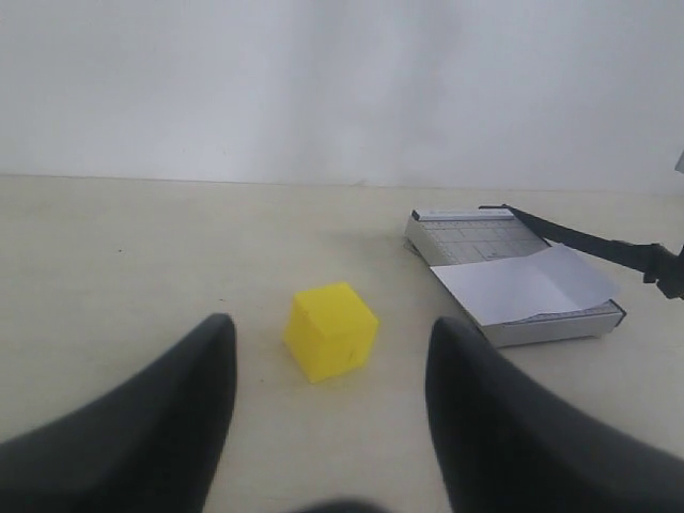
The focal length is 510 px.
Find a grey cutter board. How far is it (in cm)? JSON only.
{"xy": [450, 237], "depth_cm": 68.0}
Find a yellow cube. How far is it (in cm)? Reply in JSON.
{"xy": [331, 328], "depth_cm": 45.7}
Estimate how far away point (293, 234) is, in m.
0.680
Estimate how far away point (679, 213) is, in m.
1.010
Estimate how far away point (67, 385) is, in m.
0.430
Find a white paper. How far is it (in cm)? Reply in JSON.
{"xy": [552, 280], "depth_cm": 64.1}
